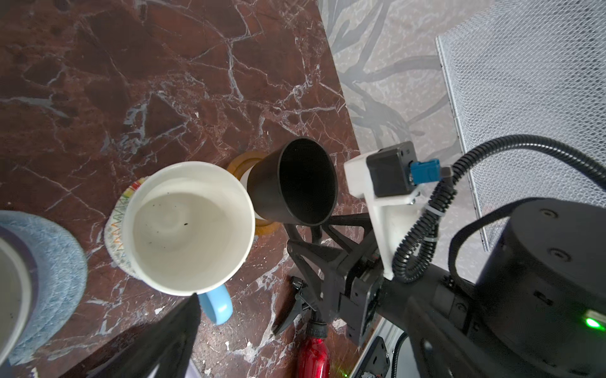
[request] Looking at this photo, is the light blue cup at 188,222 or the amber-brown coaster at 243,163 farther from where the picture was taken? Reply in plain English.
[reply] The amber-brown coaster is further.
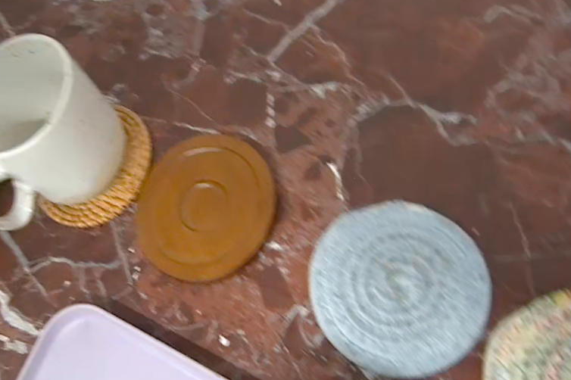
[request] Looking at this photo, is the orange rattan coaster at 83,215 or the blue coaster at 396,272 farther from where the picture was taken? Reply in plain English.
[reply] The orange rattan coaster is further.
